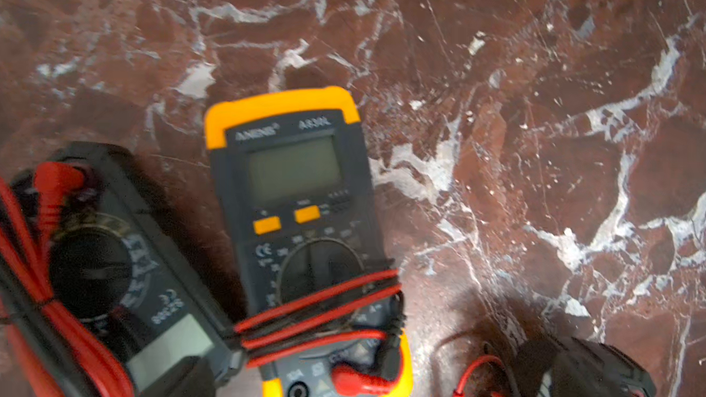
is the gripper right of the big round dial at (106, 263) Yep
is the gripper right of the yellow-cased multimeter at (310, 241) Yep
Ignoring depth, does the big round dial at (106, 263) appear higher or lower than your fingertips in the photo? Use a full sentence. The big round dial at (106, 263) is higher in the photo.
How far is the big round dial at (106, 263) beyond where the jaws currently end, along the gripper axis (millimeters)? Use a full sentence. The fingertips would draw even with the big round dial at (106, 263) after a forward move of 55 millimeters.
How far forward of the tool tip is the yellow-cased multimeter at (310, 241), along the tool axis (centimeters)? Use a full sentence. The axial distance from the jaws to the yellow-cased multimeter at (310, 241) is 6.2 centimeters.
